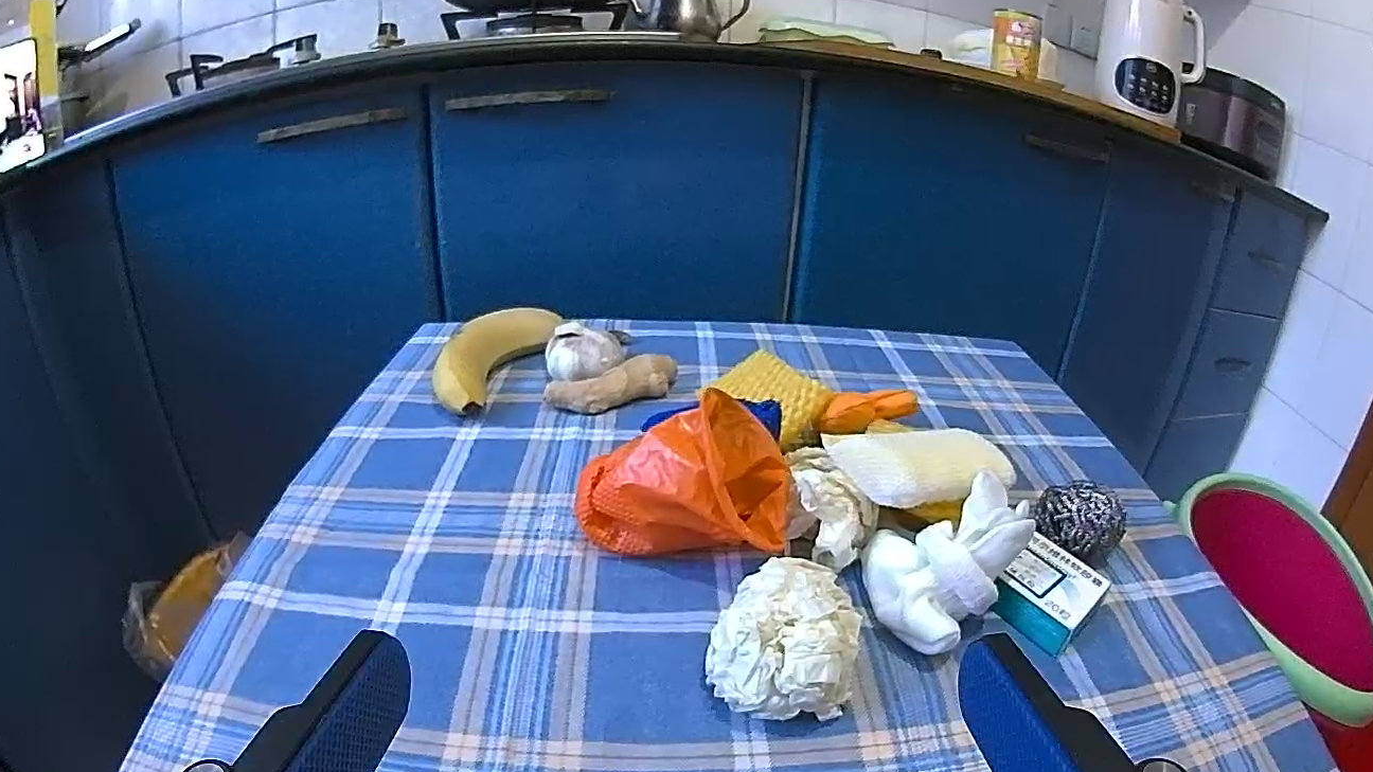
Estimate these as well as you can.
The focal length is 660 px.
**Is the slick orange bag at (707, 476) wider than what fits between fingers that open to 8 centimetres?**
no

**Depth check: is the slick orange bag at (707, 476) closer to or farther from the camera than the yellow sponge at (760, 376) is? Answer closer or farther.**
closer

